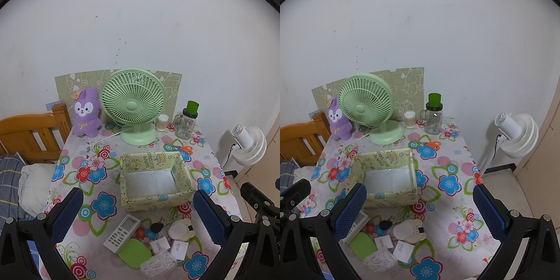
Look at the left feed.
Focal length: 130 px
Which of the purple bunny toy at x=86, y=116 and the spot at x=206, y=201 is at the front, depth-wise?
[A] the purple bunny toy at x=86, y=116
[B] the spot at x=206, y=201
B
what is the distance from camera to the white fan at x=248, y=141 minus the distance to the flowery tabletop at x=83, y=228
[A] 8.2 inches
[B] 13.1 inches
B
How far does the box at x=153, y=183 lie from the point of view of this shot?
[A] 17.1 inches
[B] 10.8 inches
A
